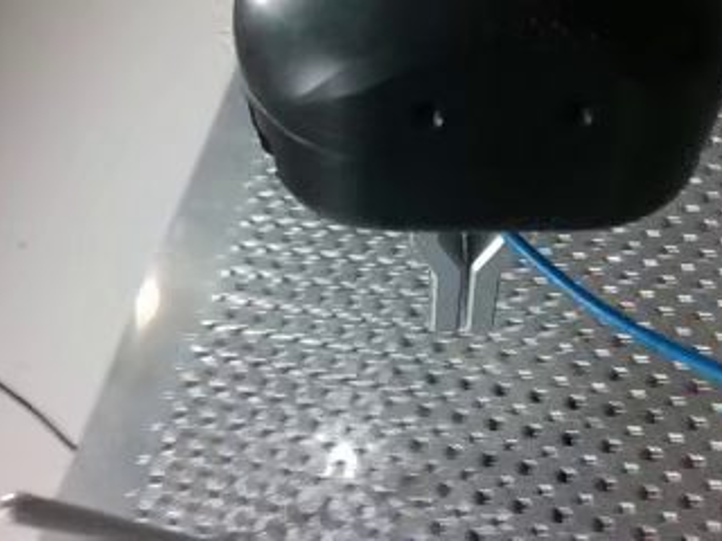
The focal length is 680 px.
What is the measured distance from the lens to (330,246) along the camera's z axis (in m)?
0.454

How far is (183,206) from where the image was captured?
50.5cm

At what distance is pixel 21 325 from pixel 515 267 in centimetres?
34.7

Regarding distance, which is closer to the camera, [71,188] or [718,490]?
[718,490]

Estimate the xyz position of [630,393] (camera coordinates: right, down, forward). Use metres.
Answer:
(0.144, 0.066, 0.357)

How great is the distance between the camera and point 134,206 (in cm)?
52.6

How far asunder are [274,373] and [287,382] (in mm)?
12

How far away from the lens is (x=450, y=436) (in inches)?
14.69

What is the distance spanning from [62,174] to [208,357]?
227mm

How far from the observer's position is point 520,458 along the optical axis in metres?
0.357

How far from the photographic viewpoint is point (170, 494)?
40.5 centimetres

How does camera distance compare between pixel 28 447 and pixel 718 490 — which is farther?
pixel 28 447

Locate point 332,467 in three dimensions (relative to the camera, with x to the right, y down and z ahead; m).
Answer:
(-0.016, 0.111, 0.384)

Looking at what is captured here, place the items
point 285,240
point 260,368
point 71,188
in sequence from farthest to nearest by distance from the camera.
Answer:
point 71,188
point 285,240
point 260,368

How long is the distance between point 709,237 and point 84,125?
0.482m

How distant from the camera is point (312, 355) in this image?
1.385 ft

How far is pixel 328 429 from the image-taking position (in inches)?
15.55

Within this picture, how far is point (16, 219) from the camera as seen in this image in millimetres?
553

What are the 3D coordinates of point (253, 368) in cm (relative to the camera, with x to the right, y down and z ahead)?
(-6.6, 6.1, 42.7)

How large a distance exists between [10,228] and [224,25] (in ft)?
0.791

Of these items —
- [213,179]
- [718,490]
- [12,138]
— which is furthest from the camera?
[12,138]

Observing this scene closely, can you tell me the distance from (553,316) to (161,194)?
303mm

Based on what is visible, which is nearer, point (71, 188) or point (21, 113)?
point (71, 188)
